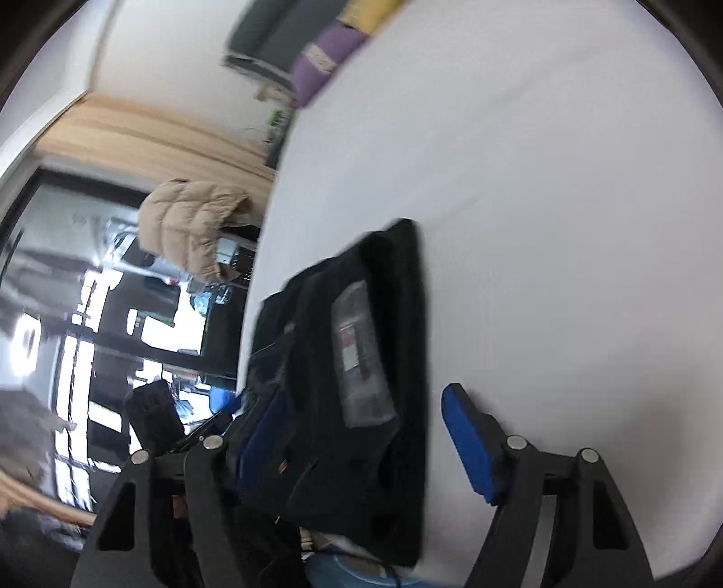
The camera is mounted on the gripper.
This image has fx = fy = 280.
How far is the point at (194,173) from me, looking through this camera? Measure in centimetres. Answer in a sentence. The distance between the lens and the point at (194,173) is 128.6 cm.
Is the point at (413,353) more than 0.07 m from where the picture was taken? Yes.
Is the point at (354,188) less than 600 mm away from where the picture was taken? Yes.
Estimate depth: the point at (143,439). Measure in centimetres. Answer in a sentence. Measured from the camera, the point at (143,439) is 19.3 cm away.
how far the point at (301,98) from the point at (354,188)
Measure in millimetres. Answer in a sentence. distance from the point at (301,98) to the point at (354,188) is roughly 937 mm
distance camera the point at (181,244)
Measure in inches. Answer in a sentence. The distance between the lens and the point at (181,244) is 43.9 in.
